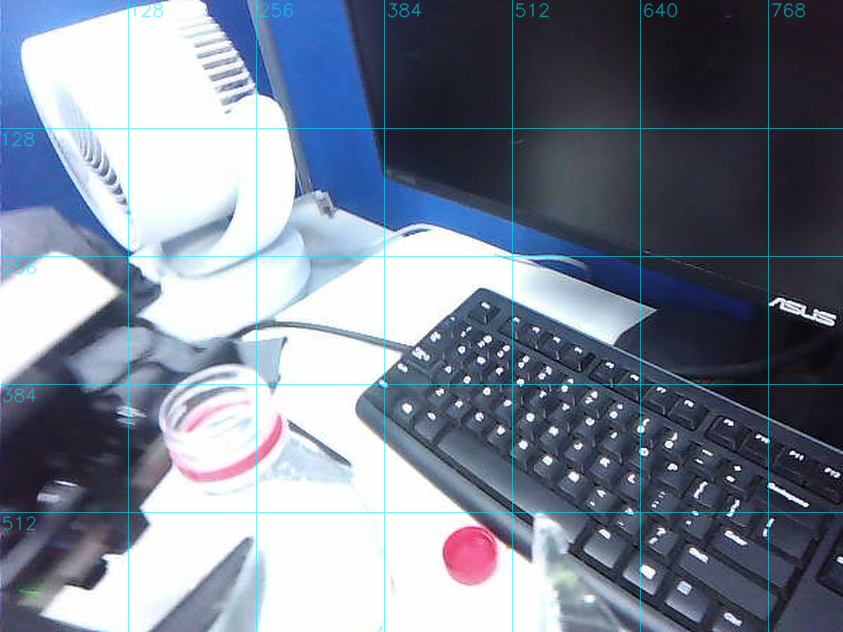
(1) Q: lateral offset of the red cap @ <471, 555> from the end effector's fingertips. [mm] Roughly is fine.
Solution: 13 mm right.
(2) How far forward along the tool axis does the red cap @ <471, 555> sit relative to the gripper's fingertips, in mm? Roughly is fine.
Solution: Roughly 176 mm.
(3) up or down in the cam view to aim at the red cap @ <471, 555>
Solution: Down.
